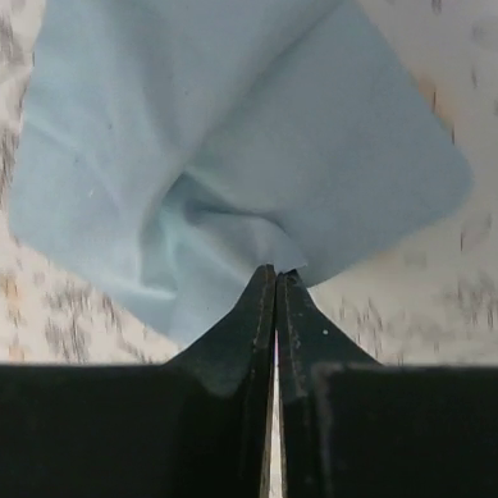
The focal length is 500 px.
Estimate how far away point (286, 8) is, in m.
0.118
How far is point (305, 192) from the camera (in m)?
0.140
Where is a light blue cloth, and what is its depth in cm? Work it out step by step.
Position in the image: (225, 123)
Edges: (43, 21), (384, 247)
Apparent span = √((384 − 43)² + (247 − 21)²) = 409 px
Physical span ≈ 11.6 cm
Distance from the camera = focal length × physical span ÷ apparent span = 500 × 11.6 ÷ 409 = 14.2 cm
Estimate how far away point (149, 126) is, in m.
0.143
